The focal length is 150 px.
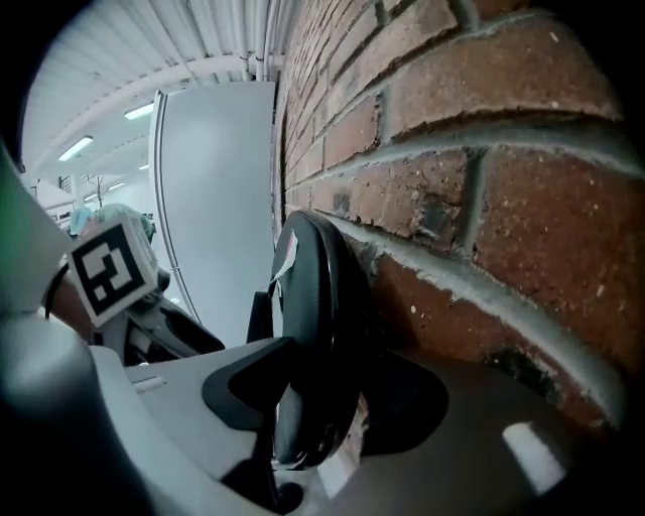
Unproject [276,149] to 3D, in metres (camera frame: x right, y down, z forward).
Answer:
(-0.197, -0.485, 0.550)

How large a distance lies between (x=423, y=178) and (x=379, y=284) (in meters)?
0.070

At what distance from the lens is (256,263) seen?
698 millimetres

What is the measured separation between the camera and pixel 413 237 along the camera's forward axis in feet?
0.239

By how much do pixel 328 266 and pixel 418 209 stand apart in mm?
65

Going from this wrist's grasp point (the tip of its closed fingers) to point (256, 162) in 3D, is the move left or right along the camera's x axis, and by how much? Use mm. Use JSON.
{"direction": "left", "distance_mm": 263}

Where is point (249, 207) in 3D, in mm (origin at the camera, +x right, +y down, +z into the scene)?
(-312, -238, 591)

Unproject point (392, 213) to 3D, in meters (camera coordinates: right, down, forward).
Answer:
(0.042, -0.030, 0.085)

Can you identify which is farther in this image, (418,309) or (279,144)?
(279,144)

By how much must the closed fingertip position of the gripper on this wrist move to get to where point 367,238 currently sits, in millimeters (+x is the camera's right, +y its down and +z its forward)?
(41, -72, 6)

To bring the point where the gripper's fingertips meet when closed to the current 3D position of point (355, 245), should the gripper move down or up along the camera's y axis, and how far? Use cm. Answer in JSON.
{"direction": "up", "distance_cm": 6.8}

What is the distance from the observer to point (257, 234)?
2.125 ft

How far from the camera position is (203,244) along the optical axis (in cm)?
57.6

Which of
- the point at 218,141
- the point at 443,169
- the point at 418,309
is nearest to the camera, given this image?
the point at 443,169

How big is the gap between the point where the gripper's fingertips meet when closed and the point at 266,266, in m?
0.673

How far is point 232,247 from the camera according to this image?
2.063 feet

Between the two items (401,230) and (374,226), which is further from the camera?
(374,226)

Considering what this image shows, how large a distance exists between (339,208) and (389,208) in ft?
0.249

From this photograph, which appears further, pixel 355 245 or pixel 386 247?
pixel 355 245

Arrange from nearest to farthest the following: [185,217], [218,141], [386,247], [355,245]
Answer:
1. [386,247]
2. [355,245]
3. [218,141]
4. [185,217]

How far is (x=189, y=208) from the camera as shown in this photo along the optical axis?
0.500 metres

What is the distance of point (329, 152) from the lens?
0.524 ft

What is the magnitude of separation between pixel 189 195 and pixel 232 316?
65.1cm

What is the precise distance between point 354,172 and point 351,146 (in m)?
0.026

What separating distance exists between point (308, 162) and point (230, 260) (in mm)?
596

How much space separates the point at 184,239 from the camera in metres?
0.536

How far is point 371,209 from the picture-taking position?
10.4cm
